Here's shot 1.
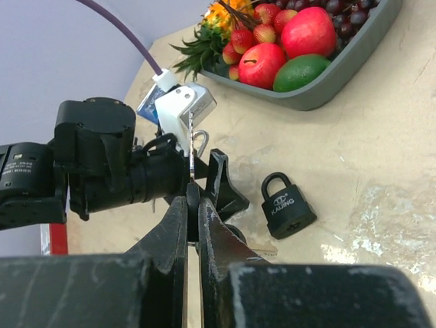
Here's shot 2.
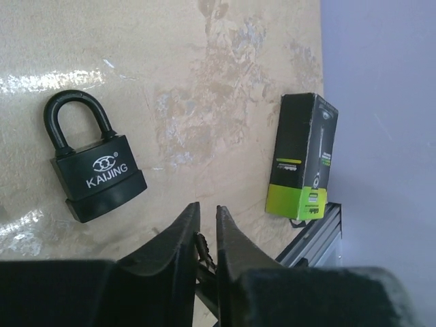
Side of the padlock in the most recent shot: left.
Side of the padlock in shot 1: right.
